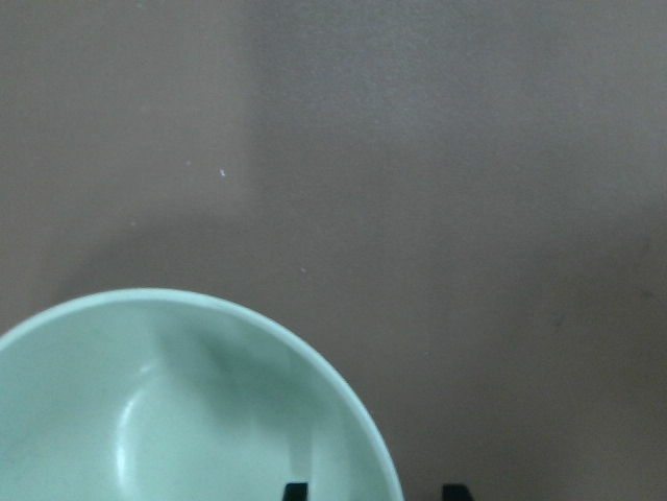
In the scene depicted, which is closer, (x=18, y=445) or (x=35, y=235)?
(x=18, y=445)

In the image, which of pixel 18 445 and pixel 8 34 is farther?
pixel 8 34

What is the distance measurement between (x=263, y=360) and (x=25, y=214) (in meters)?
0.11

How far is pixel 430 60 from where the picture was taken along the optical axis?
6.97 inches

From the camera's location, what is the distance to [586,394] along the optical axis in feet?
0.56

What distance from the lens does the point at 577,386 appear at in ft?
0.56

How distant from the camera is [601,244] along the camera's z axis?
172 millimetres

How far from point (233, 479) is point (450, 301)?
4.01 inches

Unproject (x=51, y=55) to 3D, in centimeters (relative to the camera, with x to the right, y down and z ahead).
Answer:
(-10.9, -7.5, 18.6)

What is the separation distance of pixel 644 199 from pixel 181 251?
0.555 feet

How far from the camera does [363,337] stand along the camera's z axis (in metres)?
0.18

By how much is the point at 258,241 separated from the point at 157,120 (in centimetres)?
6.0

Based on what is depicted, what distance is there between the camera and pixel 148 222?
18.2 cm

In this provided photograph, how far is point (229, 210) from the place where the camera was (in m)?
0.18

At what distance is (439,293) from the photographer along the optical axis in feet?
0.57

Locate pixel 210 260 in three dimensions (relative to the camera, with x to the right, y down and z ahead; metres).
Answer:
(-0.047, 0.004, 0.180)

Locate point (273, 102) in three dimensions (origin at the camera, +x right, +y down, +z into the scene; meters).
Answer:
(-0.023, -0.055, 0.180)

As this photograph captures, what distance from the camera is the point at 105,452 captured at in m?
0.17

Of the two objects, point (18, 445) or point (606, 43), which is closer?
point (18, 445)

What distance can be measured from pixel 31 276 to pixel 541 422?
7.76 inches

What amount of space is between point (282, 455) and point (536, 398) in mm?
93
